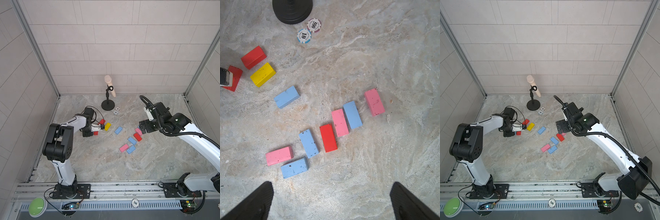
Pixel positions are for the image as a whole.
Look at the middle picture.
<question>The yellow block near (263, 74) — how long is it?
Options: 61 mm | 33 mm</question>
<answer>61 mm</answer>
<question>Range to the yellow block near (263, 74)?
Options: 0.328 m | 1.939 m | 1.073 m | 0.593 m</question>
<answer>0.328 m</answer>
